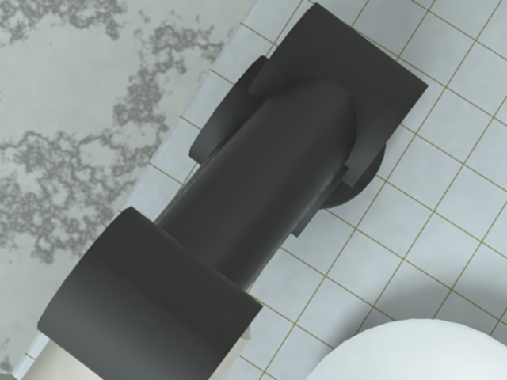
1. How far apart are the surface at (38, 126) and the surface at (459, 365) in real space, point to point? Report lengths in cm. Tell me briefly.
About 76.0 cm apart.
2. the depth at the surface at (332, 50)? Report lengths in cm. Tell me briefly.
It's about 63.9 cm away.
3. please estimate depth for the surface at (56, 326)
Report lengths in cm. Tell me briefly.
Around 53.5 cm.
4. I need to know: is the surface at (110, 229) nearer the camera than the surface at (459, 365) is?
yes
